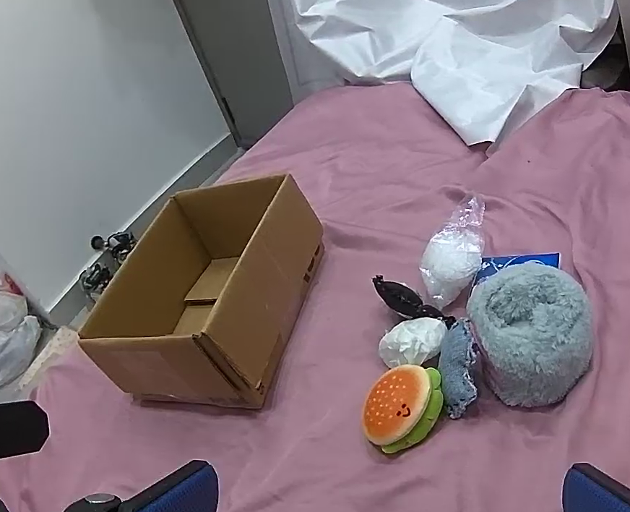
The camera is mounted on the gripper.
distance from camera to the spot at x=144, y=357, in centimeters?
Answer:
40.5 cm
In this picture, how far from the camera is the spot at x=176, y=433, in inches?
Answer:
17.3 in
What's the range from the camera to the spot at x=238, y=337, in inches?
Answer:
15.6 in
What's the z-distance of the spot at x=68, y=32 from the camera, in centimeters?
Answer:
135.5 cm
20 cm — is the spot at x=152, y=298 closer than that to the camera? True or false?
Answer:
false
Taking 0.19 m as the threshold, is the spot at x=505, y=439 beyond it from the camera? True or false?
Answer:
true
